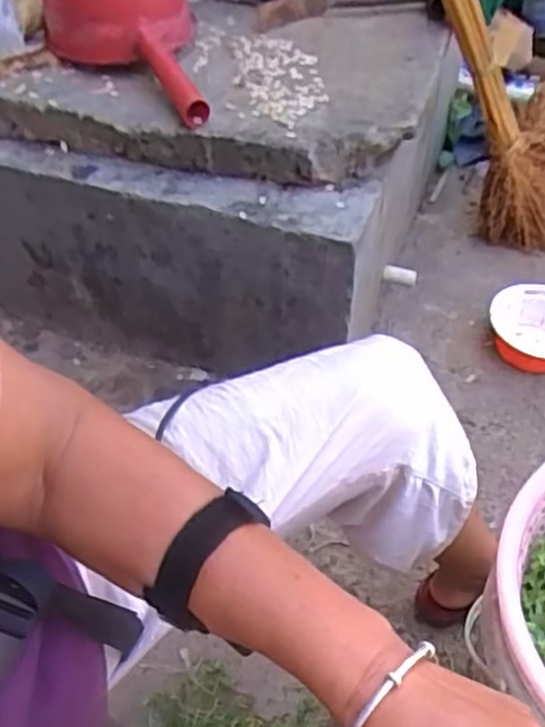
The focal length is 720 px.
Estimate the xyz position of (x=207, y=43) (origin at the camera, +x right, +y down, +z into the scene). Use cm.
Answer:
(-7.7, -39.0, 107.7)

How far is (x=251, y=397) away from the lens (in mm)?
577

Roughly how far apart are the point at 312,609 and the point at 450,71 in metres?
1.17

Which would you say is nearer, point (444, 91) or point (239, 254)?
point (239, 254)

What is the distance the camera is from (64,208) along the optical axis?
3.349ft

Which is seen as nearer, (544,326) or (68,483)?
(68,483)

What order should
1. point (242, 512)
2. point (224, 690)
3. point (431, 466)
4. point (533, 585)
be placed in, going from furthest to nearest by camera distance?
point (224, 690)
point (431, 466)
point (533, 585)
point (242, 512)

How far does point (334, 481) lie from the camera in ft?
1.91

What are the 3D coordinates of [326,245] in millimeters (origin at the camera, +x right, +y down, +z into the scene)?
(69, -128, 922)

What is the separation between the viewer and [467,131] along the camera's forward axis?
5.105 feet

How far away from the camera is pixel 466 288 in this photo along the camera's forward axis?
4.278 ft

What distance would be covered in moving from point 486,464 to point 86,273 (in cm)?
64.0

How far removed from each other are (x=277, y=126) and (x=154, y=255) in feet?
0.72

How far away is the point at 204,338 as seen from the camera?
1.09 m

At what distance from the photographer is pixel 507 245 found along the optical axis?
4.576ft

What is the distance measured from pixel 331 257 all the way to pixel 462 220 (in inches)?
24.27

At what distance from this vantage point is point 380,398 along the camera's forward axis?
57.9 cm

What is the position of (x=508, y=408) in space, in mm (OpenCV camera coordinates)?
(373, 78, 1128)

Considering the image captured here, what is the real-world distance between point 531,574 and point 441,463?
5.11 inches

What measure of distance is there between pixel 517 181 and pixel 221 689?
39.10 inches

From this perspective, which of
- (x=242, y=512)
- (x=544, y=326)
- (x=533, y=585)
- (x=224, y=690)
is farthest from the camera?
(x=544, y=326)

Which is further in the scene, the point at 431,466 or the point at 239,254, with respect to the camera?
the point at 239,254

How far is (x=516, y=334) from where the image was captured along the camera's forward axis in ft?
4.04
